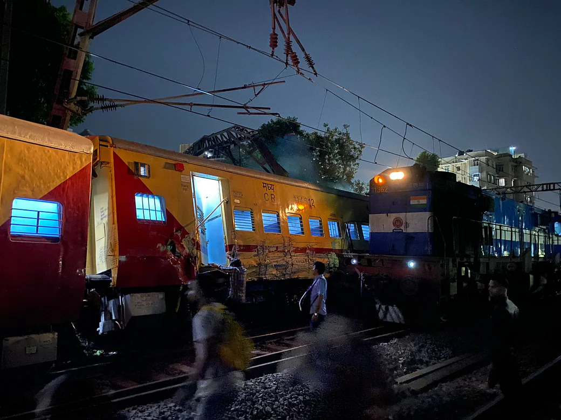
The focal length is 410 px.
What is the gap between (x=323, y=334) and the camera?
30.3 ft

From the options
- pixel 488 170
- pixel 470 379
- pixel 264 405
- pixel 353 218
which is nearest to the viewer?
pixel 264 405

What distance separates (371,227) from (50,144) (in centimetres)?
771

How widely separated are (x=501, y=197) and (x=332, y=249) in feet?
18.2

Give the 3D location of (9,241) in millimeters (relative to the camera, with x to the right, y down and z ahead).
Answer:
(-3458, 403, 5223)

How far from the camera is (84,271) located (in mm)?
6082

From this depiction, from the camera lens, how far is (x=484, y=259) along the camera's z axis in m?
10.5

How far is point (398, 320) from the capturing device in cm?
965

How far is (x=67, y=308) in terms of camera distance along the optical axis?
582 cm

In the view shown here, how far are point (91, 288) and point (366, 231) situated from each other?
9675mm

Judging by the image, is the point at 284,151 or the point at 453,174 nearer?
the point at 453,174

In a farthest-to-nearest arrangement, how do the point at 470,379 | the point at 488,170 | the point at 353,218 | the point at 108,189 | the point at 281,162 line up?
the point at 488,170, the point at 281,162, the point at 353,218, the point at 108,189, the point at 470,379

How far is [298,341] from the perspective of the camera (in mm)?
8562

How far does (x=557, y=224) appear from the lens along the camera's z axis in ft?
54.7

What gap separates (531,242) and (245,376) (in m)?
12.9

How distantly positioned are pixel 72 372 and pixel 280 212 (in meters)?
6.34

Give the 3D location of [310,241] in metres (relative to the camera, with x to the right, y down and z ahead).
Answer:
(0.87, 0.91, 11.83)

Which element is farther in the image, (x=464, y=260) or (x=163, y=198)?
(x=464, y=260)

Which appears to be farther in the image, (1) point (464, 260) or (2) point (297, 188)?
(2) point (297, 188)

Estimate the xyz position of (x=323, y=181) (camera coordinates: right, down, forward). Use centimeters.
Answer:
(313, -206, 2978)

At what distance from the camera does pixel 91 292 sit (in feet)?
21.8

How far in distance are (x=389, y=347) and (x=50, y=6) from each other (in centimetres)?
1559

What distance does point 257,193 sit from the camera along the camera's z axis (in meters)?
10.6
